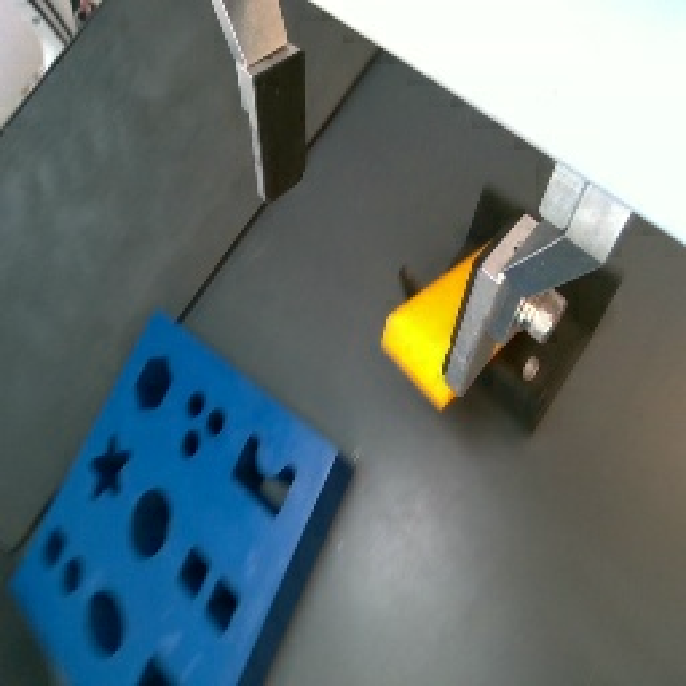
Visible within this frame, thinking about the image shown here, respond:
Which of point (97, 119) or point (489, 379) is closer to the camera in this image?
point (489, 379)

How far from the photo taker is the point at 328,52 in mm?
471

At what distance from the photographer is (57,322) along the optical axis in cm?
43.2

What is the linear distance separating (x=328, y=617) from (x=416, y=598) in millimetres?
72

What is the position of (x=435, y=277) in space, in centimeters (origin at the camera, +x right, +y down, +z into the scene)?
(9.4, -4.8, 39.2)

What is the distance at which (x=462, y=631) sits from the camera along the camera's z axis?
0.304 metres

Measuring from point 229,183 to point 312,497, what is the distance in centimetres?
28.1

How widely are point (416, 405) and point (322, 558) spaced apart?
12.5 cm

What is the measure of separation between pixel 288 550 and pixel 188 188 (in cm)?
30.4

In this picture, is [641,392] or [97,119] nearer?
[641,392]

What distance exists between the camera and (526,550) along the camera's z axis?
0.306 m

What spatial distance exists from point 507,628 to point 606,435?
0.425ft

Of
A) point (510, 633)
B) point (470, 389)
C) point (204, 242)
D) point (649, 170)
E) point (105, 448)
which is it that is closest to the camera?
point (649, 170)

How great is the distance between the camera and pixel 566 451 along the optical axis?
1.036 feet

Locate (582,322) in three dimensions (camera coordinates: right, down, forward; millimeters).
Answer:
(197, -14, 331)

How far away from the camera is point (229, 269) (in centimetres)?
47.4

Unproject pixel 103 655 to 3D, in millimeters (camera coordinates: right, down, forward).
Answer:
(-186, 186, 333)

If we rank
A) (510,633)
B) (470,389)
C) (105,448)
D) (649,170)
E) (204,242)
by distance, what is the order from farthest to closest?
(204,242)
(105,448)
(470,389)
(510,633)
(649,170)

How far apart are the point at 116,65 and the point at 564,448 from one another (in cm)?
48.6

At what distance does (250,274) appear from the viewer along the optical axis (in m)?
0.462

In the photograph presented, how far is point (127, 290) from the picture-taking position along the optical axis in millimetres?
448

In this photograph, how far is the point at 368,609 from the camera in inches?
12.91

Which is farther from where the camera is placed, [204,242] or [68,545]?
[204,242]
